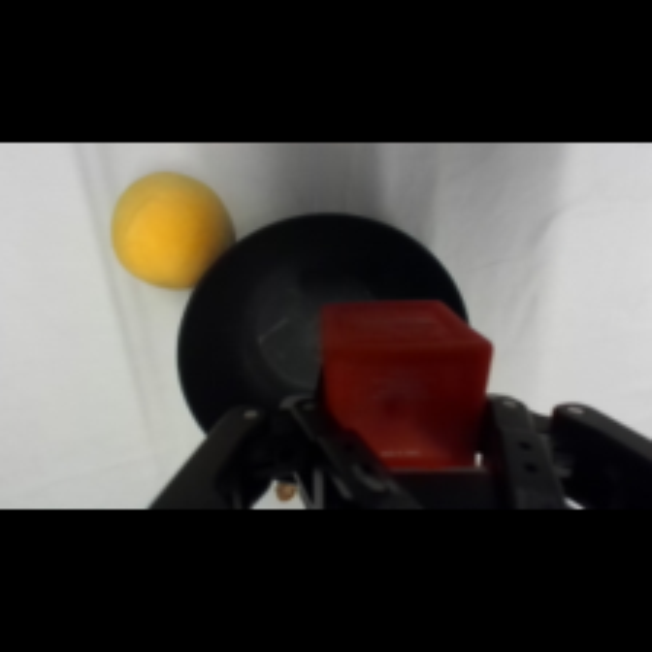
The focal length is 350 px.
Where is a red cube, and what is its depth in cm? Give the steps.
Location: (400, 382)
Edge pixels: (324, 385), (484, 385)
Span in pixels = 484 − 324 = 160 px
Physical span ≈ 5.3 cm
Distance from the camera = focal length × physical span / span in pixels = 350 × 5.3 / 160 = 11.6 cm
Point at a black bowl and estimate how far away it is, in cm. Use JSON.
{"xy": [263, 312], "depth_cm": 25.4}
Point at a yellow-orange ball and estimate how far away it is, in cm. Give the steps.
Location: (173, 228)
Edge pixels: (127, 269), (207, 189)
Span in pixels = √((207 − 127)² + (269 − 189)²) = 113 px
Physical span ≈ 6.3 cm
Distance from the camera = focal length × physical span / span in pixels = 350 × 6.3 / 113 = 19.5 cm
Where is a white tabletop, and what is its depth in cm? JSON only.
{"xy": [554, 248], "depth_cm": 25.6}
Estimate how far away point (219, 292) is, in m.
0.210
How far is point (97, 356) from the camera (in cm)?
26.2
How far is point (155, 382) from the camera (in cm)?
27.1
